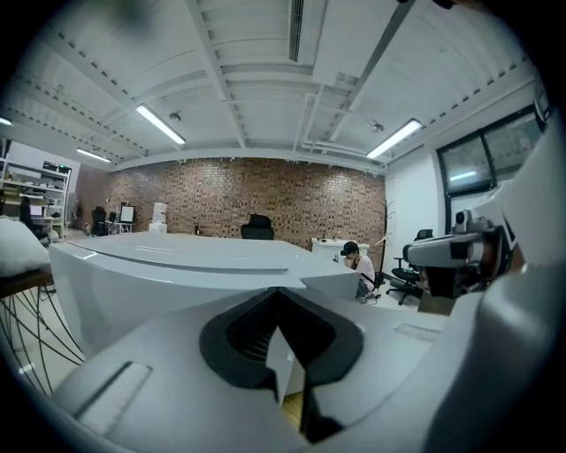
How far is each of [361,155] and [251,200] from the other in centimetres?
243.2

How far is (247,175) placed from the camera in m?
2.69

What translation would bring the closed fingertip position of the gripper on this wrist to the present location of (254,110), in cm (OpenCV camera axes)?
(-47.3, -199.6, 169.8)

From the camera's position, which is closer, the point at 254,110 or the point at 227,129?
the point at 254,110

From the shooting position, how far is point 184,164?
2651 mm

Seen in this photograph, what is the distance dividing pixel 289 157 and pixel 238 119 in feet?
4.10

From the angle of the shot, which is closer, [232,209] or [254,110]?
[254,110]

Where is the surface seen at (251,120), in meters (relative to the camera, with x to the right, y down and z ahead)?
(-0.562, -1.945, 2.071)

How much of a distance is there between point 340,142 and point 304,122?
94.9 centimetres

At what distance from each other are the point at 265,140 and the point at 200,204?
2.04 m

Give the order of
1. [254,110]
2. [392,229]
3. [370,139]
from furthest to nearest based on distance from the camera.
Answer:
[392,229] > [370,139] > [254,110]

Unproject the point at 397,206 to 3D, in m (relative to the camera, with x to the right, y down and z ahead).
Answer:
(2.537, -0.417, 2.383)

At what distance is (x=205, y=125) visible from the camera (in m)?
2.07

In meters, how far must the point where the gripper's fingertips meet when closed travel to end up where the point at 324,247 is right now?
2.36

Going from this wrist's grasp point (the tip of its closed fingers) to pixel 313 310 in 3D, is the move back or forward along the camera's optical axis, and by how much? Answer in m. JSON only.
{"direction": "back", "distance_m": 0.036}

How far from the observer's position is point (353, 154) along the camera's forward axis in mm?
2316

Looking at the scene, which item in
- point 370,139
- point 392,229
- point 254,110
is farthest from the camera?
point 392,229

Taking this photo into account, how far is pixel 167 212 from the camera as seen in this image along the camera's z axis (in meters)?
2.61

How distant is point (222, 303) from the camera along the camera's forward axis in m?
0.08

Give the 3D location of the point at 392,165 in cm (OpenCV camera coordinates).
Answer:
(261.5, -141.8, 248.2)

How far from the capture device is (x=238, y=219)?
8.748 feet

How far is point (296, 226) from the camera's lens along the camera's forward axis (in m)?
2.71

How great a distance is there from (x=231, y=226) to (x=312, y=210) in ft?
5.64

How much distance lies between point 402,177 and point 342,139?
1.55 m

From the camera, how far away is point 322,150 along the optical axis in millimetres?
2673

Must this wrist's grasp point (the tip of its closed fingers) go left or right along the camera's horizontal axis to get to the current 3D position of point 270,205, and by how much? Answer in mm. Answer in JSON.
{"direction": "left", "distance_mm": 249}

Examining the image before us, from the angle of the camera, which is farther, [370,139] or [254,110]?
[370,139]
